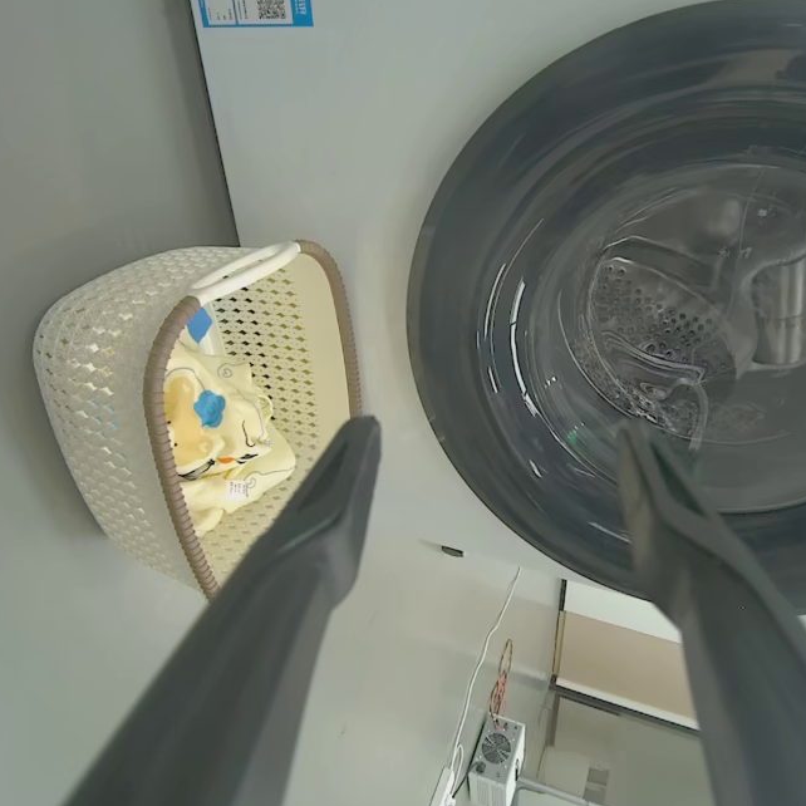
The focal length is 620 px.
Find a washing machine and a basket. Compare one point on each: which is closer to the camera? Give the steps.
Washing machine: at (794, 185), depth ≈ 41.3 cm
Basket: at (102, 407), depth ≈ 36.9 cm
Depths: 36.9 < 41.3
Closer to the camera: basket
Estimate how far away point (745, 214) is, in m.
0.445
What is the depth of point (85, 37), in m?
0.452
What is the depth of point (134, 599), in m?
0.596
